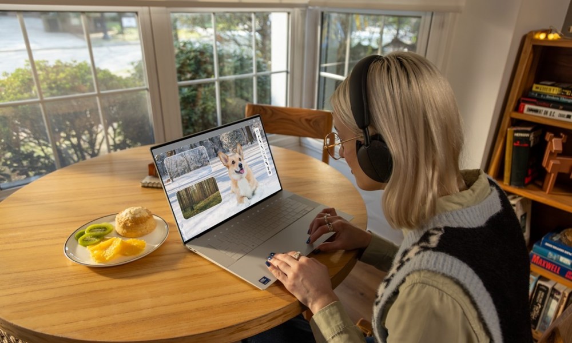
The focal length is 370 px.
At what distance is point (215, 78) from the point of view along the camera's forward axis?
2.18m

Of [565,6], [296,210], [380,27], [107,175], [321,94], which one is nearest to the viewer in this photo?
[296,210]

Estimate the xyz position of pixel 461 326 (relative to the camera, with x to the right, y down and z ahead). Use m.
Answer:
(0.28, 0.25, 0.60)

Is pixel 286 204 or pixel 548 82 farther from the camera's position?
pixel 548 82

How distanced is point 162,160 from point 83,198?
471mm

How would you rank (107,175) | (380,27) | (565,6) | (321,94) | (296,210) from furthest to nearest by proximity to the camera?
(321,94) > (380,27) > (565,6) > (107,175) > (296,210)

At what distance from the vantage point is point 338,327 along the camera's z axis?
763mm

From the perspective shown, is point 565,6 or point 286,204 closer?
point 286,204

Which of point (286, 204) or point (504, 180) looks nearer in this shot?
point (286, 204)

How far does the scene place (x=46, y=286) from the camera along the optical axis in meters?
0.81

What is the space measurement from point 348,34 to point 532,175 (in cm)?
126

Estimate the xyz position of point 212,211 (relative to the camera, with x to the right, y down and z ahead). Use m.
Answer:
(-0.20, 0.11, 1.01)

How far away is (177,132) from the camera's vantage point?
2043 mm

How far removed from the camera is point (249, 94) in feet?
7.82

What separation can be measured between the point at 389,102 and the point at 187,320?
0.58 metres

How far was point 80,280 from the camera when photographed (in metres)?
0.83

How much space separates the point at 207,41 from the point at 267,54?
0.45 m

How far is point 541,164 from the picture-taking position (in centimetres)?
173

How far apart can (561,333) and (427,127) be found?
19.6 inches

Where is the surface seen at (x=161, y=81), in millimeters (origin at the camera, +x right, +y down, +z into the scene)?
(-641, -464, 1900)

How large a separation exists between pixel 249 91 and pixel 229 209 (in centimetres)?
146

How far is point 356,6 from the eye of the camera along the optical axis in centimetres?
189

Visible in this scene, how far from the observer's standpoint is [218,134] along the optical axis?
105 centimetres
